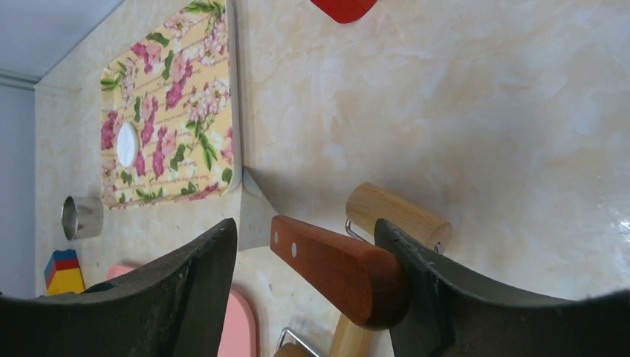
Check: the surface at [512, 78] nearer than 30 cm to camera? Yes.
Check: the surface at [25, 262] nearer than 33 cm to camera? No.
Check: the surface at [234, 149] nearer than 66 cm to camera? Yes.
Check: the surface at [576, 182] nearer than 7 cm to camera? No.
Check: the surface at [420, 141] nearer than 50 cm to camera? Yes.
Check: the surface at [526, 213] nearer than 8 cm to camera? No.
